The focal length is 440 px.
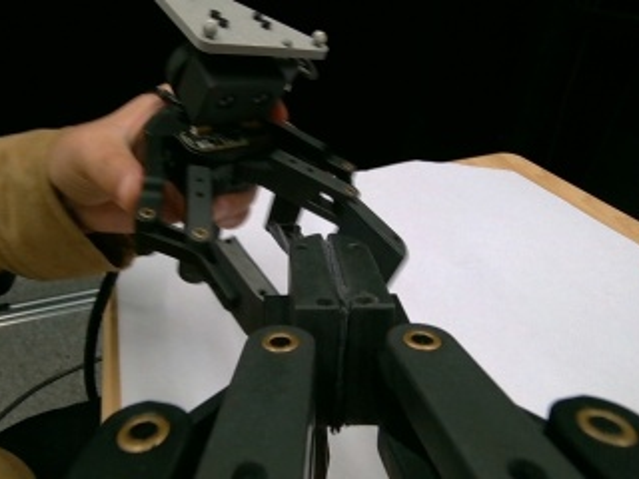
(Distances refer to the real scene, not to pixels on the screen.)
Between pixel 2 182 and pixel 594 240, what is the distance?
0.527 meters

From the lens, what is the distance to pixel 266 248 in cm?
42.8

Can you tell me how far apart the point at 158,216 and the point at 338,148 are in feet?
4.113

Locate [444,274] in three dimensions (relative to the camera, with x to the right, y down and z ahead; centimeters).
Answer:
(11.5, 3.2, 41.1)

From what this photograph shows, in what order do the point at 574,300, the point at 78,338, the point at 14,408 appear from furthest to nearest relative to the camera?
1. the point at 78,338
2. the point at 14,408
3. the point at 574,300

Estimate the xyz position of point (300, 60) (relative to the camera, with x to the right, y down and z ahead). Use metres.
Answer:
(-0.009, -0.084, 0.202)

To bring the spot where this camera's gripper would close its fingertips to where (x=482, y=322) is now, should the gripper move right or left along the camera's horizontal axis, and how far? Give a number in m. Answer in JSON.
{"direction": "right", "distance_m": 0.131}

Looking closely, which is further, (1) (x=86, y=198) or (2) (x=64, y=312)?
(2) (x=64, y=312)

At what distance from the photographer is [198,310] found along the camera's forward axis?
0.358 m

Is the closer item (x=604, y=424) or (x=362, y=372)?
(x=604, y=424)

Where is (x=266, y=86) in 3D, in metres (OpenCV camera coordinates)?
(-0.024, -0.068, 0.193)

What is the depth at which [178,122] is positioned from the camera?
0.205 m

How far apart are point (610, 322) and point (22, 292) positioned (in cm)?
145.1

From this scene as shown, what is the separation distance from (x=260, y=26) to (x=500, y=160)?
54.7 centimetres

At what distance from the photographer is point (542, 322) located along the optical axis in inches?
14.48

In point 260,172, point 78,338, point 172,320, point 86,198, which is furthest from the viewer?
point 78,338

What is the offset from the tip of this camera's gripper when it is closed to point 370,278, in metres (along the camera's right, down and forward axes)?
(0.009, 0.001, -0.024)

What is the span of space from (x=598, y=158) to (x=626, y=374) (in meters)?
1.414

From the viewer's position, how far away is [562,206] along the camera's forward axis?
52.4cm

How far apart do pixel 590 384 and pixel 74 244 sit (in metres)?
0.365

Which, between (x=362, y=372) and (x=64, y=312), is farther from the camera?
(x=64, y=312)

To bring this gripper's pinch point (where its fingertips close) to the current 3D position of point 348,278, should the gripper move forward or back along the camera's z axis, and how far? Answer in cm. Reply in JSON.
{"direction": "back", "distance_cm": 2.4}

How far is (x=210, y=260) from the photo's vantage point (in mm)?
168

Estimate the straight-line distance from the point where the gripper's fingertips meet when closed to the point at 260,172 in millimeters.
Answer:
115

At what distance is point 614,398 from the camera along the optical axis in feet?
1.019

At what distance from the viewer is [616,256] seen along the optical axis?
1.465ft

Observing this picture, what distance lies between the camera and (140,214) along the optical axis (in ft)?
0.557
